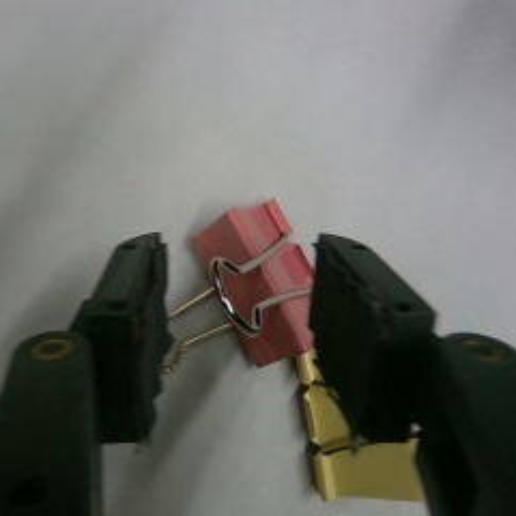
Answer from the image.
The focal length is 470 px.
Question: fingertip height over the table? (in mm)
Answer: I'd estimate 25 mm.

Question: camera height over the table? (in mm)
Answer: The camera is at 134 mm.

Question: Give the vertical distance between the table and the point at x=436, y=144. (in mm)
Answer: Its height is 0 mm.

